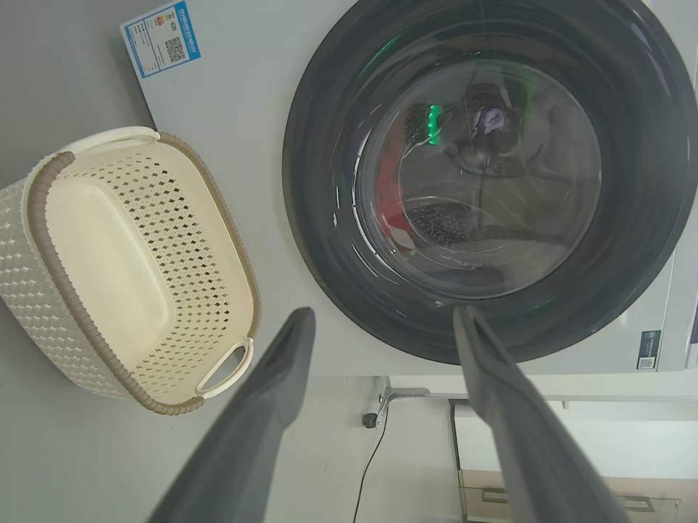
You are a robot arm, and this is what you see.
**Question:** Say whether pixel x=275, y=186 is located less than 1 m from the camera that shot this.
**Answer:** yep

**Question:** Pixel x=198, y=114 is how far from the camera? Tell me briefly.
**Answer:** 0.442 m, roughly.

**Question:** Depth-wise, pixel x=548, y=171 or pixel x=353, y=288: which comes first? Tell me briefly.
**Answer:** Pixel x=548, y=171, it seems.

